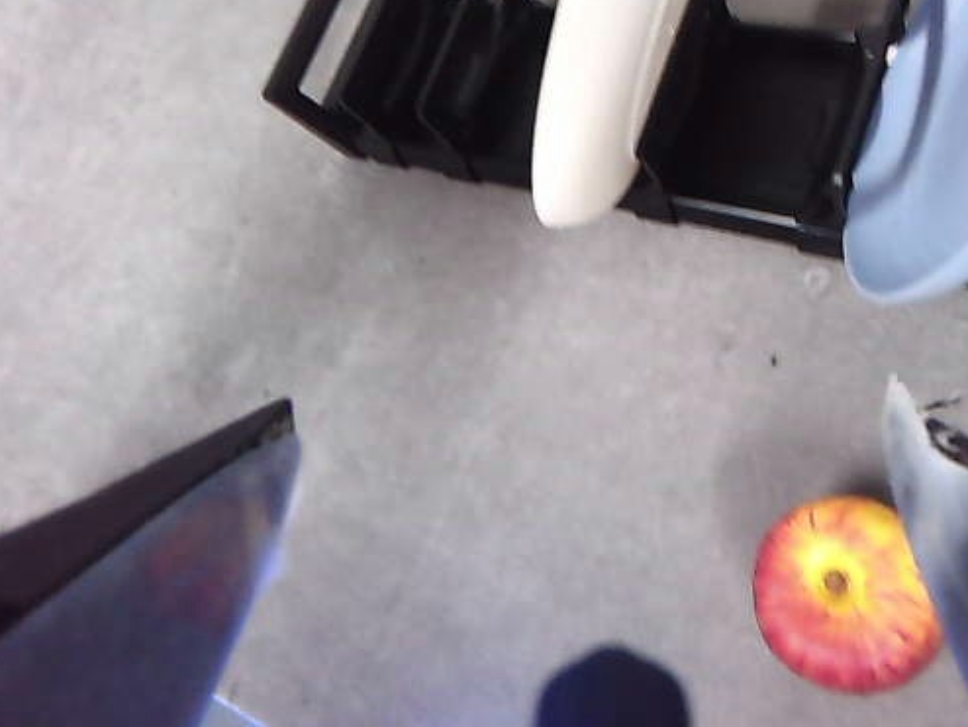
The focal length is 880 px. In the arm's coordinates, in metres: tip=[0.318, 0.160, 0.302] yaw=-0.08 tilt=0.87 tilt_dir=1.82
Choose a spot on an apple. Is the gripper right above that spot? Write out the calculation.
Apple: pixel (843, 594)
Going straight down, the gripper lands at: (809, 575)
Error right in the picture: about 0.012 m
Error up in the picture: about -0.007 m
Picture right, in the arm's axes = (cos(yaw), sin(yaw)) = (cos(-0.08), sin(-0.08)) = (0.997, -0.080)
Picture up, in the arm's axes = (-sin(yaw), cos(yaw)) = (0.080, 0.997)
Move = error right * picture right + error up * picture up = 0.012 * (0.997, -0.080) + (-0.007) * (0.080, 0.997) = (0.011, -0.008) m
Goal = tip + move = (0.318, 0.160) + (0.011, -0.008) = (0.329, 0.152) m
Distance to move = sqrt(0.011^2 + (-0.008)^2) = 0.014 m
Lined up (within 0.02 m)? 0.014 < 0.02, so yes
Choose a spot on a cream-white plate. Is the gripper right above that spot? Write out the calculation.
Cream-white plate: pixel (628, 4)
Going straight down, the gripper lands at: (809, 575)
Error right in the picture: about -0.029 m
Error up in the picture: about 0.175 m
Picture right, in the arm's axes = (cos(yaw), sin(yaw)) = (cos(-0.08), sin(-0.08)) = (0.997, -0.080)
Picture up, in the arm's axes = (-sin(yaw), cos(yaw)) = (0.080, 0.997)
Move = error right * picture right + error up * picture up = -0.029 * (0.997, -0.080) + 0.175 * (0.080, 0.997) = (-0.015, 0.177) m
Goal = tip + move = (0.318, 0.160) + (-0.015, 0.177) = (0.303, 0.337) m
Distance to move = sqrt((-0.015)^2 + 0.177^2) = 0.178 m
Lined up (within 0.02 m)? 0.178 >= 0.02, so no
